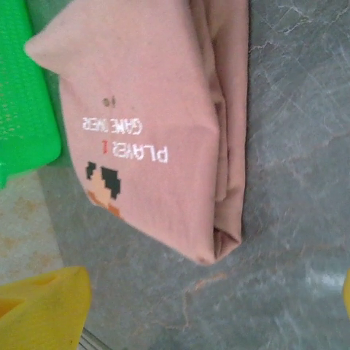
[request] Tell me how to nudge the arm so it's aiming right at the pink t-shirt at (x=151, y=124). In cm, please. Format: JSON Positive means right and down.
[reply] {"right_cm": -4.8, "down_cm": -1.2}
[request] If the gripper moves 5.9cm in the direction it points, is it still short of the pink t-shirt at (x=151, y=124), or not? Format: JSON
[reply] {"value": true}
